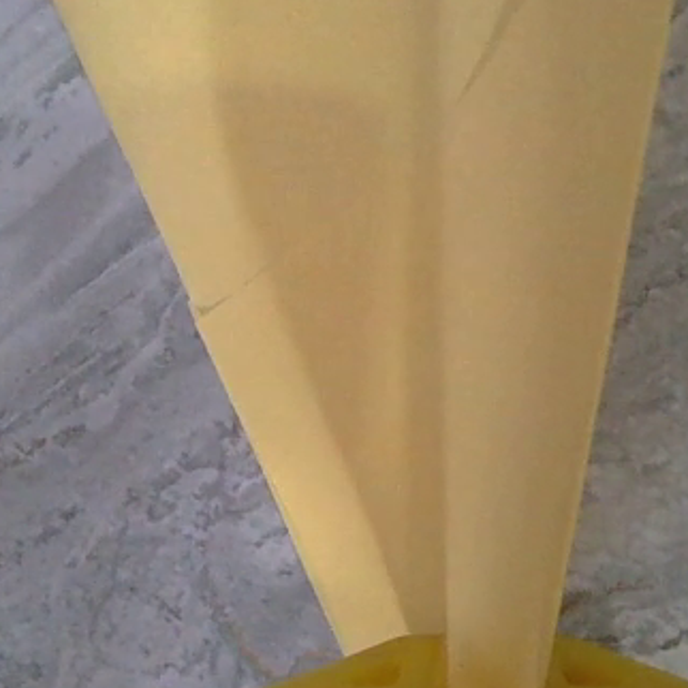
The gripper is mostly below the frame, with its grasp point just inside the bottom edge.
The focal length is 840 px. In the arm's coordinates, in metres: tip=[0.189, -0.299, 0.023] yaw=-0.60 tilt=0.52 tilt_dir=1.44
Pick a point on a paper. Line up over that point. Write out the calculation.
Paper: at (372, 67)
Where the gripper would land: (482, 675)
Offset right in the picture ≈ -0.013 m
Offset up in the picture ≈ 0.071 m
Picture right, in the arm's axes = (cos(yaw), sin(yaw)) = (cos(-0.60), sin(-0.60)) = (0.825, -0.565)
Picture up, in the arm's axes = (-sin(yaw), cos(yaw)) = (0.565, 0.825)
Move = offset right × picture right + offset up × picture up = -0.013 × (0.825, -0.565) + 0.071 × (0.565, 0.825) = (0.029, 0.066) m
Target = tip + move = (0.189, -0.299) + (0.029, 0.066) = (0.218, -0.233) m
Distance to move = √(0.029² + 0.066²) = 0.072 m
Lined up already (within 0.02 m)? 0.072 ≥ 0.02, so no
